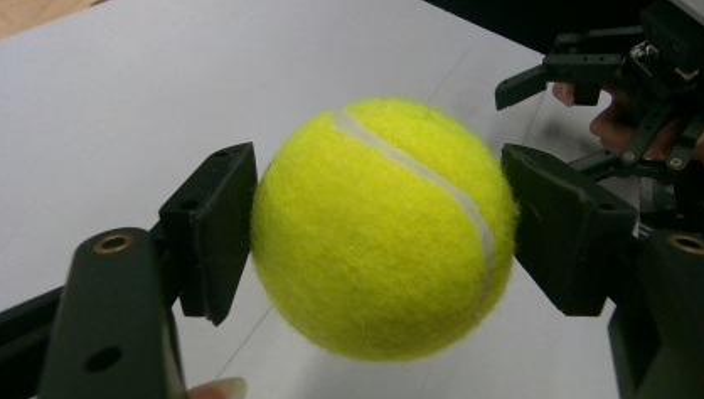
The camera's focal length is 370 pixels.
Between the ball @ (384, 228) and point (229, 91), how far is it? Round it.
About 10 inches

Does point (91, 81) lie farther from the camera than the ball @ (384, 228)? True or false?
True

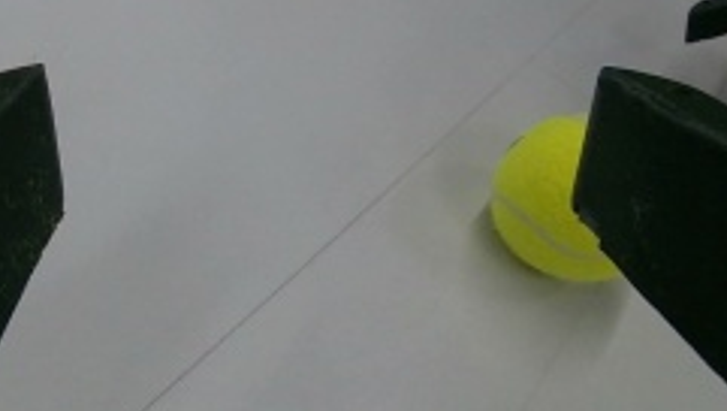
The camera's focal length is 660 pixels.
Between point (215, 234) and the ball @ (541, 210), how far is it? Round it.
About 5 inches

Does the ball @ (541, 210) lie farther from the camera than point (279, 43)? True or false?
False

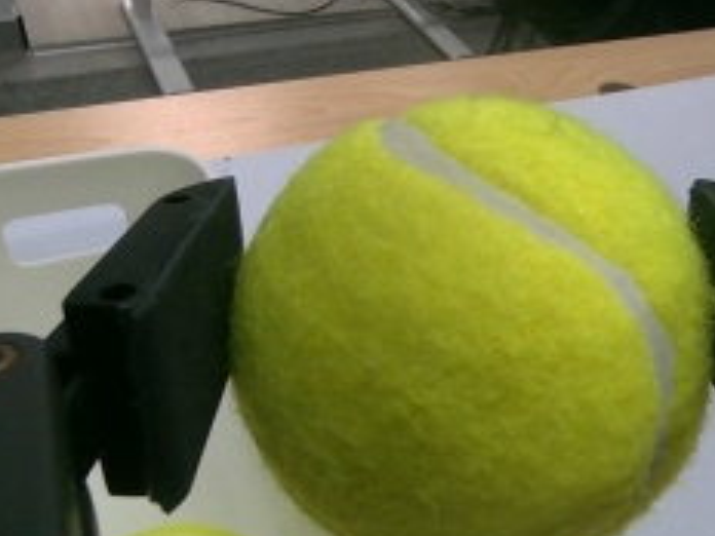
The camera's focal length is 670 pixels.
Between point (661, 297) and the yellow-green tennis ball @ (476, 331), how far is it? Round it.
About 1 inch

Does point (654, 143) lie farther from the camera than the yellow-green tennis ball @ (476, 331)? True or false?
True

